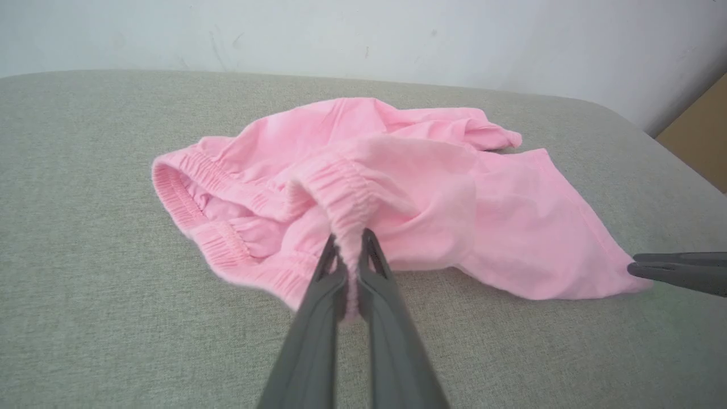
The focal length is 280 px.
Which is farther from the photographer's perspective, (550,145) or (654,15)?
(654,15)

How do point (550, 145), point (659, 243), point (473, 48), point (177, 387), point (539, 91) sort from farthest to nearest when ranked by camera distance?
point (539, 91) > point (473, 48) > point (550, 145) > point (659, 243) > point (177, 387)

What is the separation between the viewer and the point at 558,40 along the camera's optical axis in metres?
0.589

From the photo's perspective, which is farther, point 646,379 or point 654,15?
point 654,15

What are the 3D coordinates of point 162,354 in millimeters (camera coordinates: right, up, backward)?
(-109, -86, -150)

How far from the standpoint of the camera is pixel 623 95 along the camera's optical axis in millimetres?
764

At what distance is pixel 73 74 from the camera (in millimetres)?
314

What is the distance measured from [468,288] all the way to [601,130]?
0.420 metres

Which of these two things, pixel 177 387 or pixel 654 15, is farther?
pixel 654 15

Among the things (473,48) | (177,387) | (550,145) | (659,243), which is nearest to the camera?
(177,387)

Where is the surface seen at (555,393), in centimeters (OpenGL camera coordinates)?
(12.6, -12.6, -17.4)

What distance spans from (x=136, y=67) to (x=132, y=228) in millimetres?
430

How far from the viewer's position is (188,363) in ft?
0.493

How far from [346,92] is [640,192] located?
0.395 meters

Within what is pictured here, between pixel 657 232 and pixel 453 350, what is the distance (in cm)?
29.2

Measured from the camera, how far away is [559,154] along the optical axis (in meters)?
0.349

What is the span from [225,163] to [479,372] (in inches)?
8.73

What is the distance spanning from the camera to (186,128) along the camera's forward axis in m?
0.263

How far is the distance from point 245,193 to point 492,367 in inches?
7.77

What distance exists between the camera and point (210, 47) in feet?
1.528

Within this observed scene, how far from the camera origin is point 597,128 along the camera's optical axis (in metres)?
0.435

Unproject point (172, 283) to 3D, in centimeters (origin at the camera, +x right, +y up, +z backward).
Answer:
(-11.7, -5.3, -17.1)

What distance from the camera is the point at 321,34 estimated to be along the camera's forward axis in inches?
19.25
